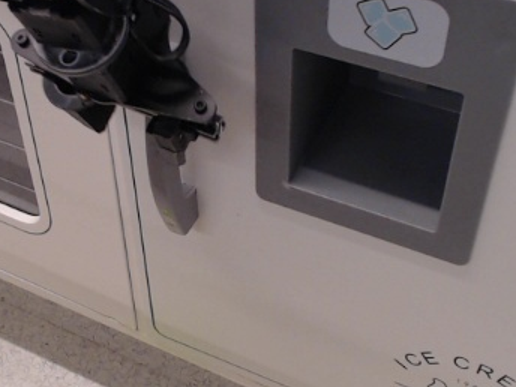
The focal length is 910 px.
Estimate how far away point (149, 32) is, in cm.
38.9
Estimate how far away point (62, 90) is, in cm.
42.4
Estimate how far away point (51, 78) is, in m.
0.424
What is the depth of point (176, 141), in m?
0.410
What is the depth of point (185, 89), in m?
0.394
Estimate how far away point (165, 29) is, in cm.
40.4
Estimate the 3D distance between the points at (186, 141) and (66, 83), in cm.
6.2
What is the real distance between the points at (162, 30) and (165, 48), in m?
0.008
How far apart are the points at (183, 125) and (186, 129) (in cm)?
0.6
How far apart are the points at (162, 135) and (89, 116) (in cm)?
5.9
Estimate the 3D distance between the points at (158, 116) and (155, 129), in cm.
0.7
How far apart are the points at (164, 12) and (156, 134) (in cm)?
5.4
